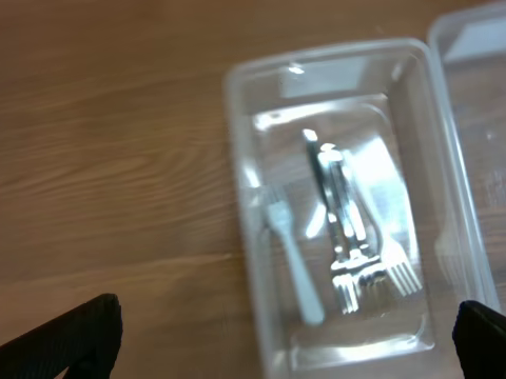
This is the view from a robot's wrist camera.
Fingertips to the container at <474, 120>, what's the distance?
Roughly 38.8 cm.

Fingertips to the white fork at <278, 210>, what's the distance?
Roughly 28.5 cm.

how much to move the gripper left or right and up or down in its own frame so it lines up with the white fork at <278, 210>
Left: 1.3 cm, down: 11.4 cm.

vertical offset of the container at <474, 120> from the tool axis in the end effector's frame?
Down: 2.9 cm.

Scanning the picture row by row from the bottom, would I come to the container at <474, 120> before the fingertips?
No.

